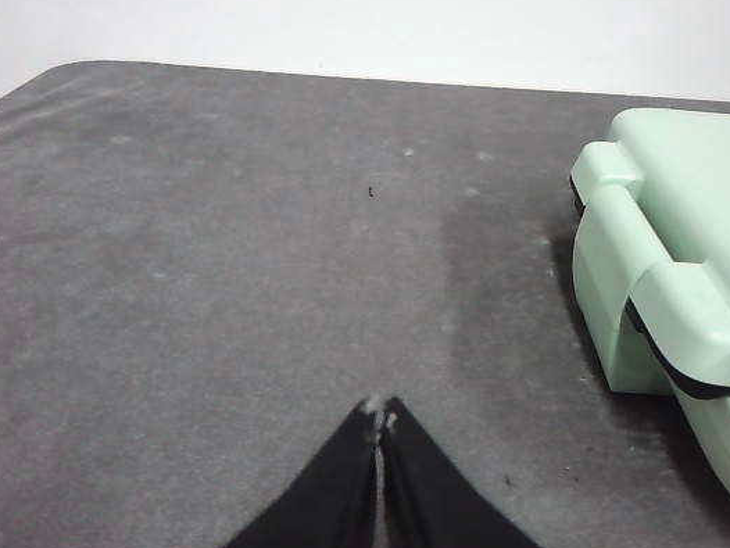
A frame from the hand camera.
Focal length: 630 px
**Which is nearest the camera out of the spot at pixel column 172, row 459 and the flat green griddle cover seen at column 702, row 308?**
the flat green griddle cover seen at column 702, row 308

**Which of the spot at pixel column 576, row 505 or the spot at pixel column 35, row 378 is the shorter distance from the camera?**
the spot at pixel column 576, row 505

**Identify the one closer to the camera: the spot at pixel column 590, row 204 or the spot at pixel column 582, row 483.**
the spot at pixel column 582, row 483

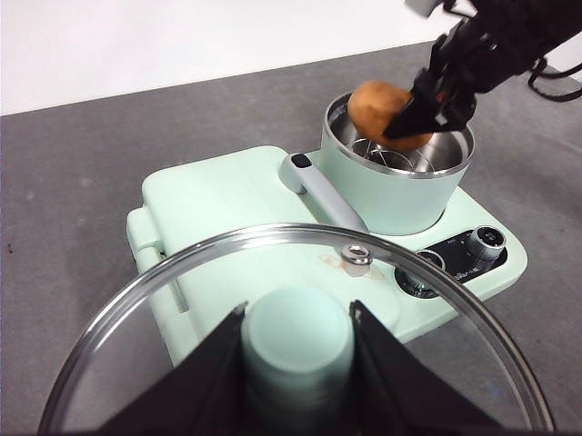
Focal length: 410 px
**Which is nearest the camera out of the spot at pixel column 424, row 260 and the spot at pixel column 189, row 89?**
the spot at pixel column 424, row 260

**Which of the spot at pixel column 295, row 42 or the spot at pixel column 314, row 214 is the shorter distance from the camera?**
the spot at pixel column 314, row 214

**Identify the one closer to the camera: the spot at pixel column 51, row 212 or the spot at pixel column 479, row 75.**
the spot at pixel column 479, row 75

